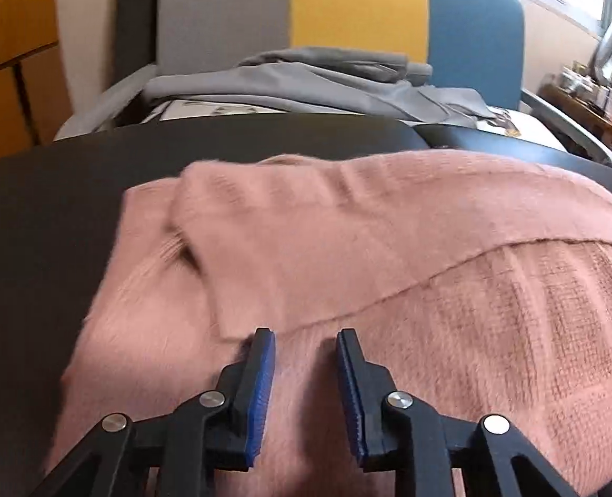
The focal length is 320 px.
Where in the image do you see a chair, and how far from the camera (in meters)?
[338,6], 0.687 meters

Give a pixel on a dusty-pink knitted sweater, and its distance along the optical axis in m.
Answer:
(417, 253), 0.139 m

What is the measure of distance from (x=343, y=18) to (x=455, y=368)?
0.895 meters

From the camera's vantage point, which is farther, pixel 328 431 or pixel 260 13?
pixel 260 13

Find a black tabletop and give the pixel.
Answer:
[21,211]

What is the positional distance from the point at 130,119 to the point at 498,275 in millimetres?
853

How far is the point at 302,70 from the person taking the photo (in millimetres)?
656

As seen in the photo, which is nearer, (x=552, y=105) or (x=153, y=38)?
(x=153, y=38)

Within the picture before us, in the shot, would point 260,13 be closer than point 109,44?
Yes

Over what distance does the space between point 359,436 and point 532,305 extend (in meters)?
0.105

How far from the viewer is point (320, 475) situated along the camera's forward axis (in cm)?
9.1

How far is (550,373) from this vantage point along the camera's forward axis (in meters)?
0.102

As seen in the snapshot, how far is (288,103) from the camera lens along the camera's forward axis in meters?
0.612

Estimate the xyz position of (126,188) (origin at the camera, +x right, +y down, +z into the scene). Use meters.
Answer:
(-0.164, -0.055, 0.258)

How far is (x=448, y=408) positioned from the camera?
99mm

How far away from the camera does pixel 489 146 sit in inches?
13.88

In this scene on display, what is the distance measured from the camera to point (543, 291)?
12.5 centimetres

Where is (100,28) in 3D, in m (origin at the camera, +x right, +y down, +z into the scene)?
(-0.781, -0.843, 0.829)

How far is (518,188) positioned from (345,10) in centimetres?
80.2

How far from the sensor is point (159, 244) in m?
0.146
